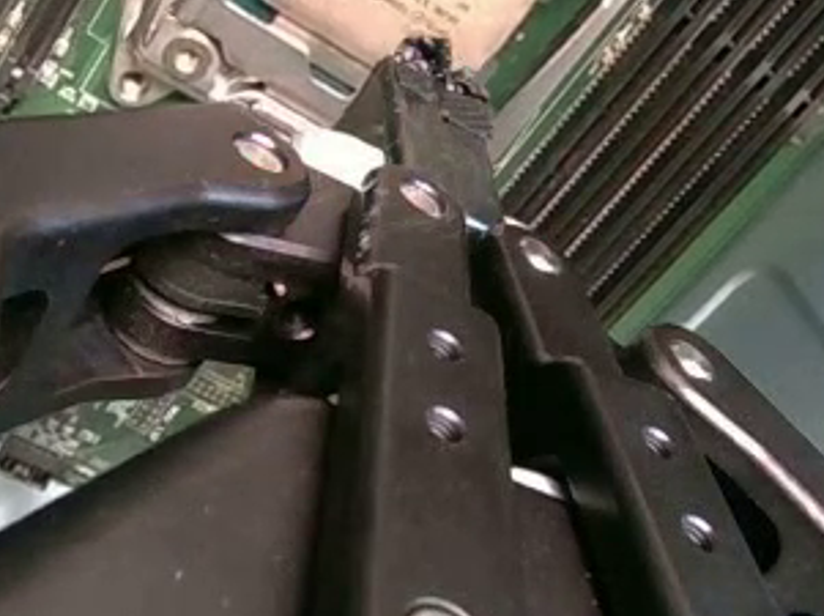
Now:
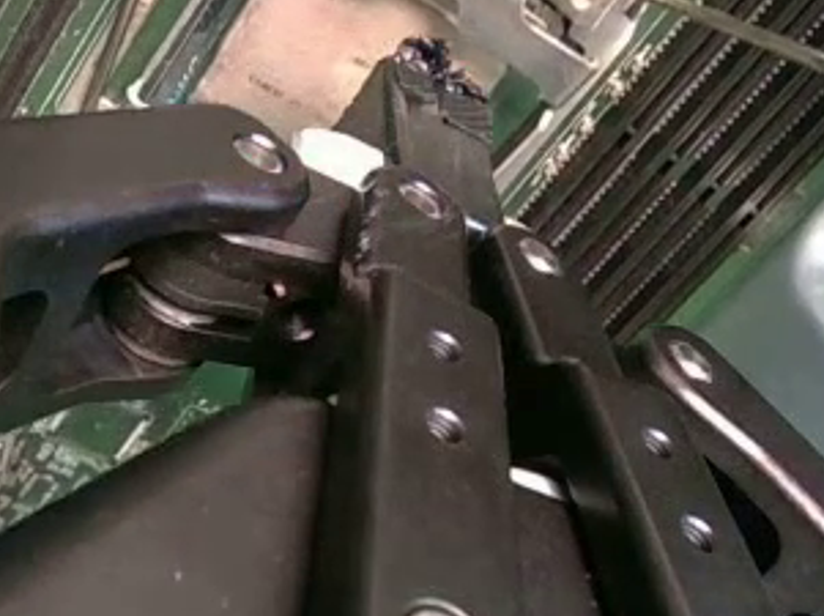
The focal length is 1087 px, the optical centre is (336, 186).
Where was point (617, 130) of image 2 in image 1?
[675, 15]
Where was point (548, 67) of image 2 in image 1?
out of view
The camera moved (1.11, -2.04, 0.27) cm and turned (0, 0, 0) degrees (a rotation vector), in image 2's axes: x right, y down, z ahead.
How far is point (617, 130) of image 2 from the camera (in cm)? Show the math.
Same point in image 1: (675, 15)
Lens distortion: small
With the camera's turn undone = (675, 15) rotated by (0, 0, 0) degrees = (675, 15)
Parallax in y = 15 - 130 = -115 px
Pixels from centre = 15 - 186 = -171 px
Depth = (focal length × move down - pixels from centre × move ahead) / parallax = (1087 × (-2.04) - (-171) × 0.27) / (-115) = (-2217.48 - (-46.17)) / (-115) = -2171.31 / (-115) = 18.9 cm
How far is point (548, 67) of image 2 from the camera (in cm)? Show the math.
Same point in image 1: out of view, so can't triangulate
Depth by eye ≈ 16.9 cm
